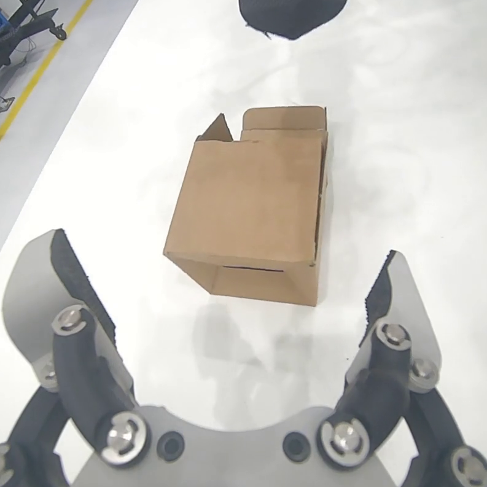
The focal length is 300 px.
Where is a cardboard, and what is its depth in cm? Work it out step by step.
Position in the image: (248, 213)
Endpoints: (178, 196), (323, 206)
Size in pixels = √((323 − 178)² + (206 − 196)²) = 145 px
Real size ≈ 8.2 cm
Distance from the camera = focal length × real size / size in pixels = 300 × 8.2 / 145 = 17.0 cm
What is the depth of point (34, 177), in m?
1.385
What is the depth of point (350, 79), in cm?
29.4
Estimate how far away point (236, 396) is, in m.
0.191
